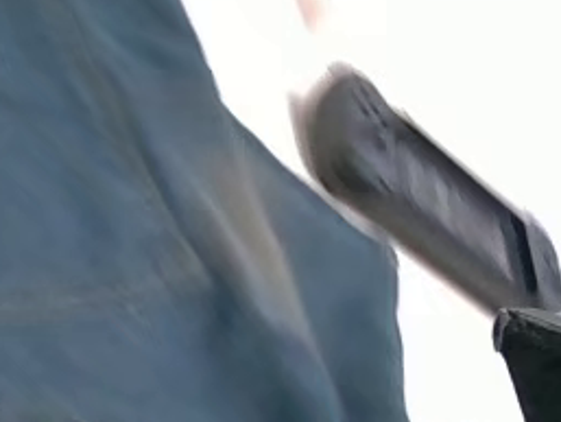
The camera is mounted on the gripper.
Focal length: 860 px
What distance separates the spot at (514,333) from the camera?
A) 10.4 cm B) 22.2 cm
A
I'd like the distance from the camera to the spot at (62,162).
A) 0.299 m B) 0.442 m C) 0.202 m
A
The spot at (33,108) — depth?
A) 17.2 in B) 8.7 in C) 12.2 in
C
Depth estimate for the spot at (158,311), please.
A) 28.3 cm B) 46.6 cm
A
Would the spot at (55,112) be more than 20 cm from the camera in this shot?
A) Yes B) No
A
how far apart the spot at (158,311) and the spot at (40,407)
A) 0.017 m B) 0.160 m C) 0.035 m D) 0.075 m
D
